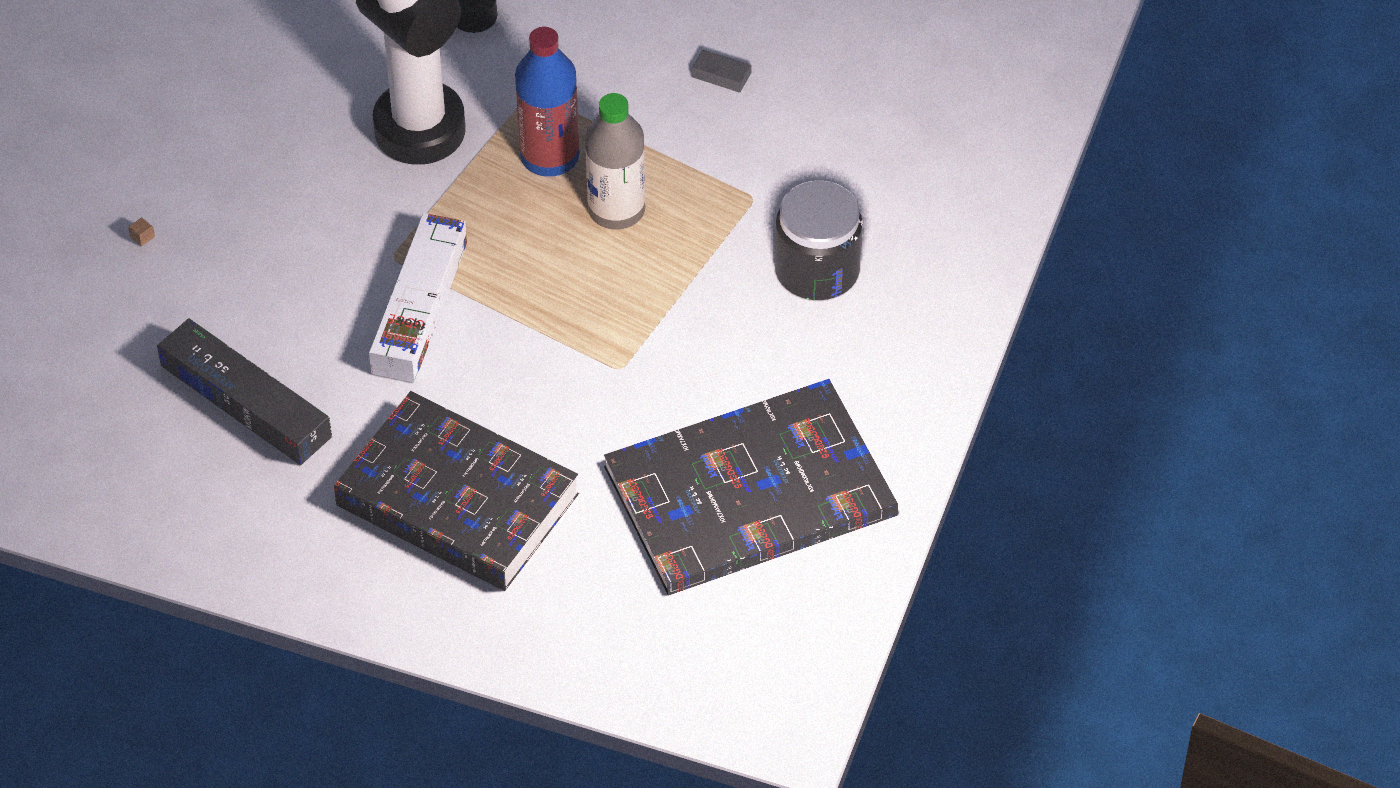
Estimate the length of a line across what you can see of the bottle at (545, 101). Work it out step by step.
Real span ≈ 6.1 cm
Opposite edges: (517, 103), (576, 100)
Span in pixels = √((576 − 517)² + (103 − 100)²) = 59 px
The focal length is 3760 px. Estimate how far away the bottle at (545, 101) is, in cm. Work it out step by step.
Depth = focal length × real span ÷ span in pixels = 3760 × 6.1 ÷ 59 = 388.7 cm
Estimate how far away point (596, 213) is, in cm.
392.7
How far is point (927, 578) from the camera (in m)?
4.449
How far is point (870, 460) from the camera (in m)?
3.734
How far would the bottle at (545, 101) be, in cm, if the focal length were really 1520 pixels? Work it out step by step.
Depth = focal length × real span ÷ span in pixels = 1520 × 6.1 ÷ 59 = 157.2 cm
